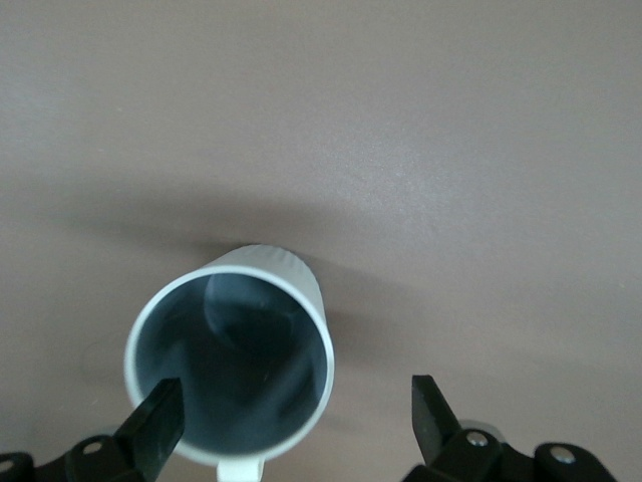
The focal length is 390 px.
the cup lateral side: left
estimated depth of the cup: 24 centimeters
